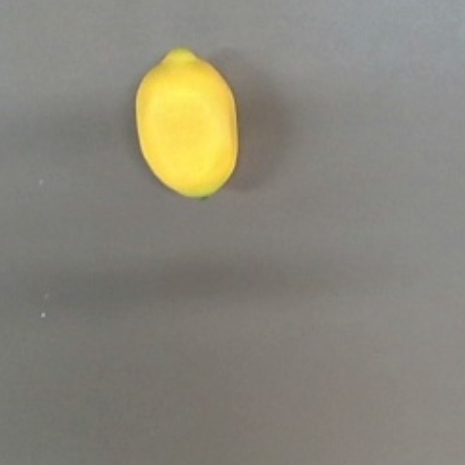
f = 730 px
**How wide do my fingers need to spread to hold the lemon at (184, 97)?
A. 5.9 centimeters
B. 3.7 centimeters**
A. 5.9 centimeters

